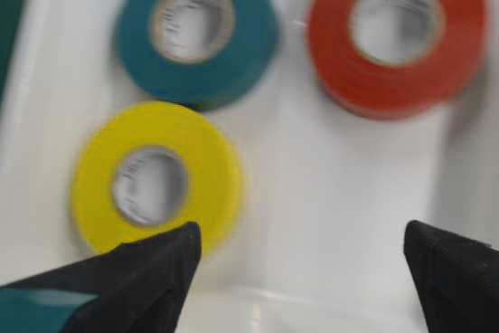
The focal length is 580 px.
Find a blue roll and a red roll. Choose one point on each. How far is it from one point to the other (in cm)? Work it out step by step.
Blue roll: pixel (208, 81), depth ≈ 24.6 cm
Red roll: pixel (374, 90), depth ≈ 23.1 cm
Gap across the image ≈ 6.9 cm
Depth gap = 24.6 − 23.1 = 1.5 cm
Total distance = √(gap across the image² + depth gap²) = √(6.9² + 1.5²) = 7.1 cm
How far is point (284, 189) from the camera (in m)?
0.25
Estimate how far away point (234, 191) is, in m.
0.24
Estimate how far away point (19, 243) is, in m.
0.25
